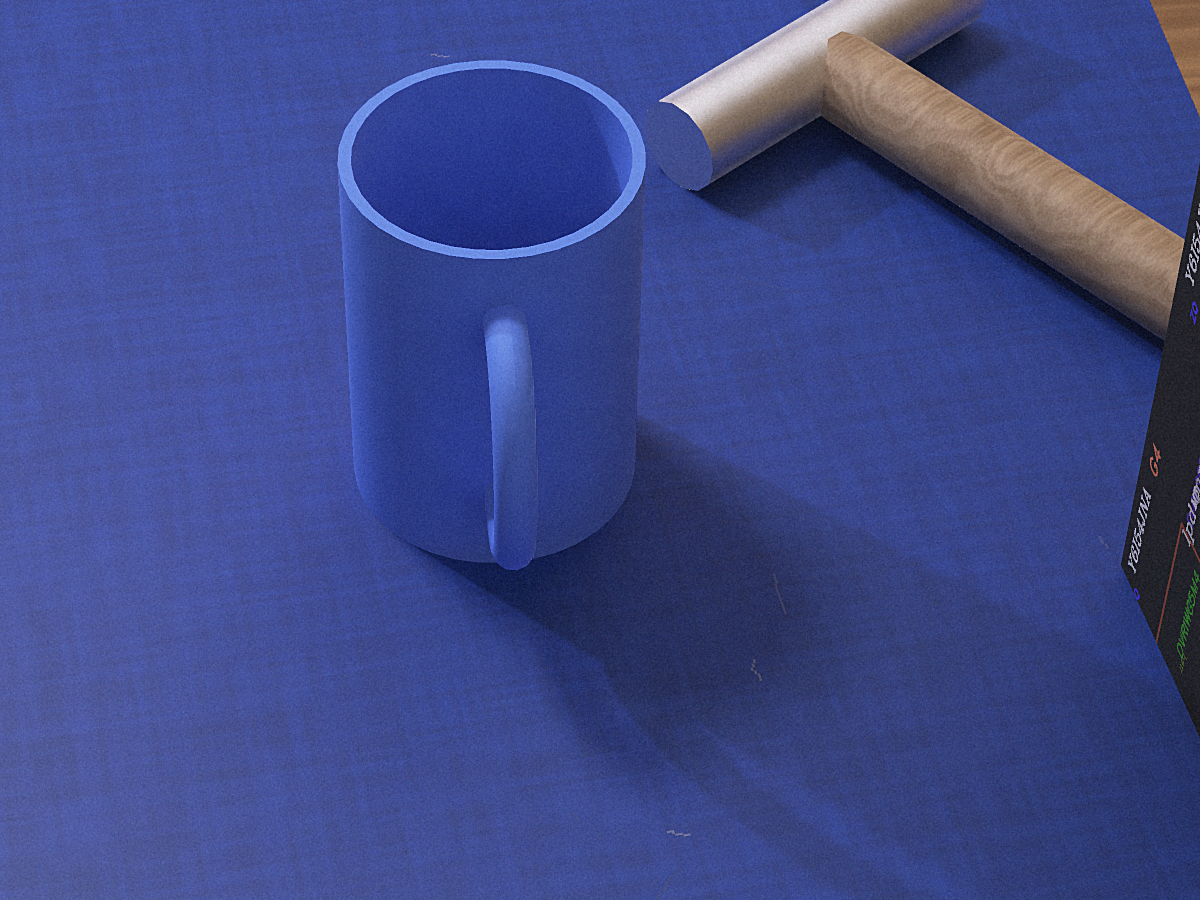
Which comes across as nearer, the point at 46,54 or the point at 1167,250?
the point at 1167,250

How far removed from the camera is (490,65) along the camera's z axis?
749 mm

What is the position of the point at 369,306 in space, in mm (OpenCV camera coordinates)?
(-53, -33, 730)

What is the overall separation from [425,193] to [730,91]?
12.4cm

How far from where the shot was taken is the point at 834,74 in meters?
0.873

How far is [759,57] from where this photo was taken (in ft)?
2.853

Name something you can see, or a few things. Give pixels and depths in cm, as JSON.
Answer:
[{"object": "mug", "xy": [493, 307], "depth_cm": 71.2}]

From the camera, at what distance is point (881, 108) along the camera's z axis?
34.01 inches

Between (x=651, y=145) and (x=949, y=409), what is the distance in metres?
0.121

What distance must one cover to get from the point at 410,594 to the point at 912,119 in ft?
0.666

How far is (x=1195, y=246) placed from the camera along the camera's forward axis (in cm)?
69.3

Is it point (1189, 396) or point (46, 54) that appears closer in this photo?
point (1189, 396)

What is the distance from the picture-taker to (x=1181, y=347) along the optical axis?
2.330 ft

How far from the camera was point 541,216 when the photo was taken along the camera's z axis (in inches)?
30.66

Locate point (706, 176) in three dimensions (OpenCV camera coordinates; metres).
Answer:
(0.029, -0.074, 0.860)

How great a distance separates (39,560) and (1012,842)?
243 millimetres

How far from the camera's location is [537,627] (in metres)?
0.757

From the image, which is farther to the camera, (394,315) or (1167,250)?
(1167,250)
